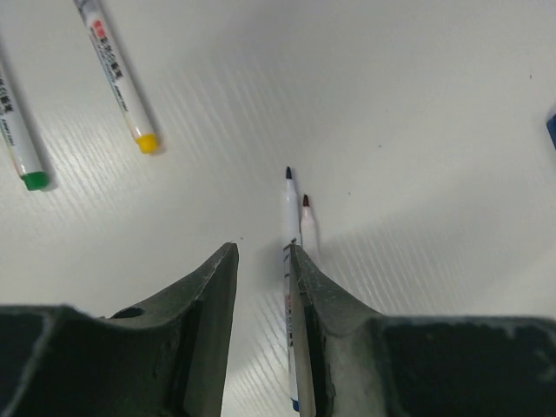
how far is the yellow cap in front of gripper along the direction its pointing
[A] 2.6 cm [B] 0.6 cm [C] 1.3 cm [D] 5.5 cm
D
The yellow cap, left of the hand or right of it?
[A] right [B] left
B
